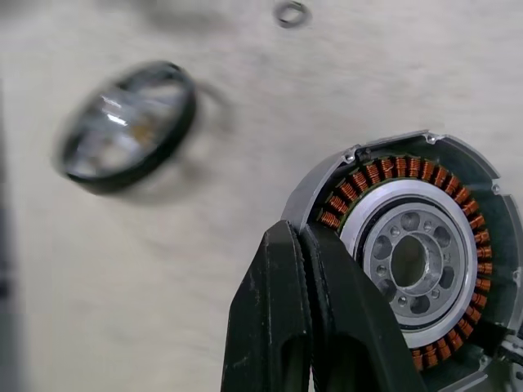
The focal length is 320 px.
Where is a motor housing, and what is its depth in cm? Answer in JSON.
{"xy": [416, 260], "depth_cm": 11.1}
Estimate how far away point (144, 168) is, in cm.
15.2
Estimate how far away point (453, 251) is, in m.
0.112
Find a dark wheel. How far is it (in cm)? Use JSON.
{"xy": [127, 127], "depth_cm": 17.8}
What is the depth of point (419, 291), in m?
0.108
